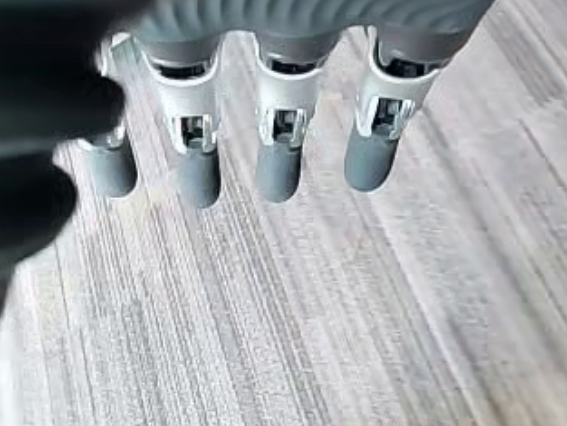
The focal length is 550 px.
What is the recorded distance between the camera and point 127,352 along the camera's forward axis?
2.391 feet

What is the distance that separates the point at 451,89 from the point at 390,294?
258mm

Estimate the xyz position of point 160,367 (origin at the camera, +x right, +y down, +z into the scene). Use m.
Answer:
(-0.163, 0.205, 0.707)

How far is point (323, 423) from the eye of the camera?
612 mm

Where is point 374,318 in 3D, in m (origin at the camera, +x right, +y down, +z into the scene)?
(0.103, 0.121, 0.630)

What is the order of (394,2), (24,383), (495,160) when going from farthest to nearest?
(24,383), (495,160), (394,2)

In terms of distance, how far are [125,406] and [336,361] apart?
0.294 metres

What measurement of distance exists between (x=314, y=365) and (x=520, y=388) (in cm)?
21.5

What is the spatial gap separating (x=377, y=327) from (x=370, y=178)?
473mm

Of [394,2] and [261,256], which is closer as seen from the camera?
[394,2]

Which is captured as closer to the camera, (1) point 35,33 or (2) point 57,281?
(1) point 35,33

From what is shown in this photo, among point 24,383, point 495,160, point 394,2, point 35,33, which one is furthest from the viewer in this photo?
point 24,383

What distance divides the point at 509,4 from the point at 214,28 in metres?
0.692

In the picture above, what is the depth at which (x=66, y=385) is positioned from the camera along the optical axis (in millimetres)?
744

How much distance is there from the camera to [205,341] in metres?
0.696

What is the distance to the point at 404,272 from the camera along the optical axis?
63.4cm

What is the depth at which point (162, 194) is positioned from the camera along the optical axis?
78.8cm

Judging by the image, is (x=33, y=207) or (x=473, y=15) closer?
(x=33, y=207)

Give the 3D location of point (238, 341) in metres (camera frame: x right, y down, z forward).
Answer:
(-0.057, 0.163, 0.680)

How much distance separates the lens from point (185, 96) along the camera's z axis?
0.467ft

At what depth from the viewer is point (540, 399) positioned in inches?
21.60

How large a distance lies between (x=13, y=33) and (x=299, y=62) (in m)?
0.098

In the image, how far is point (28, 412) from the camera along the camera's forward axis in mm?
751
